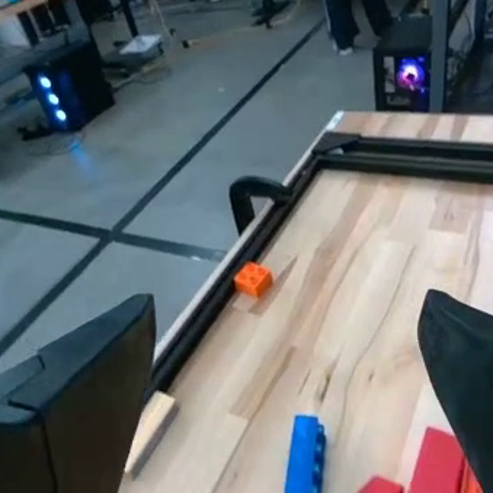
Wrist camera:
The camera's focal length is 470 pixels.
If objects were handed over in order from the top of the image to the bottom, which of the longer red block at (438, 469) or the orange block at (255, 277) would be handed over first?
the orange block
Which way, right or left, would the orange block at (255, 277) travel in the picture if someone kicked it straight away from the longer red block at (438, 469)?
left
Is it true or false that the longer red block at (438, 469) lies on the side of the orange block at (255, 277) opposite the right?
false
